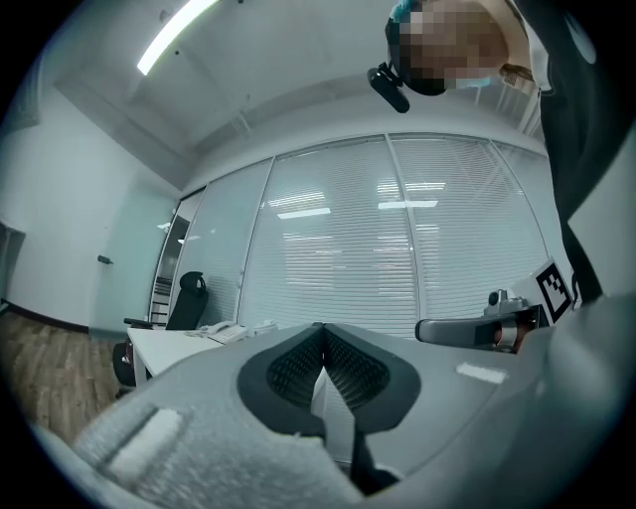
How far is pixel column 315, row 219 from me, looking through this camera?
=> That's 0.979 m.
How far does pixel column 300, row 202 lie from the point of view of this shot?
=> The depth is 1.062 m.
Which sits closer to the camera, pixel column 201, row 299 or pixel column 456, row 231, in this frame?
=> The nearer one is pixel column 456, row 231.
